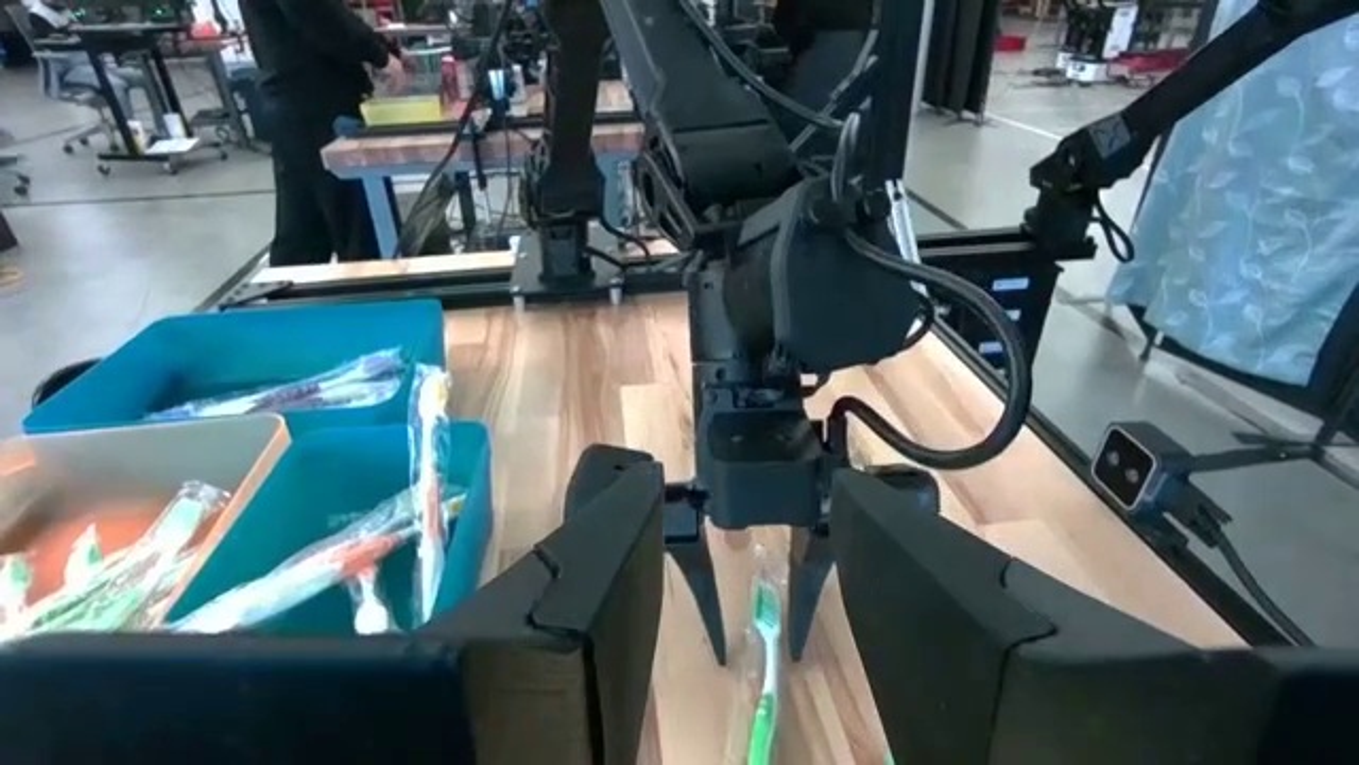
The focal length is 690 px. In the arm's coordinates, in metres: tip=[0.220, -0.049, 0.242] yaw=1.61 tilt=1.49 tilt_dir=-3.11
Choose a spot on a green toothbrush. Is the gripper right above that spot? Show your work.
Green toothbrush: pixel (767, 608)
Spot straight below the gripper: below the picture
Error right in the picture ≈ 0.037 m
Error up in the picture ≈ 0.209 m
Picture right, in the arm's axes = (cos(yaw), sin(yaw)) = (cos(1.61), sin(1.61)) = (-0.039, 0.999)
Picture up, in the arm's axes = (-sin(yaw), cos(yaw)) = (-0.999, -0.039)
Move = error right × picture right + error up × picture up = 0.037 × (-0.039, 0.999) + 0.209 × (-0.999, -0.039) = (-0.210, 0.029) m
Target = tip + move = (0.220, -0.049) + (-0.210, 0.029) = (0.010, -0.020) m
Distance to move = √((-0.210)² + 0.029²) = 0.212 m
Lined up (within 0.02 m)? 0.212 ≥ 0.02, so no
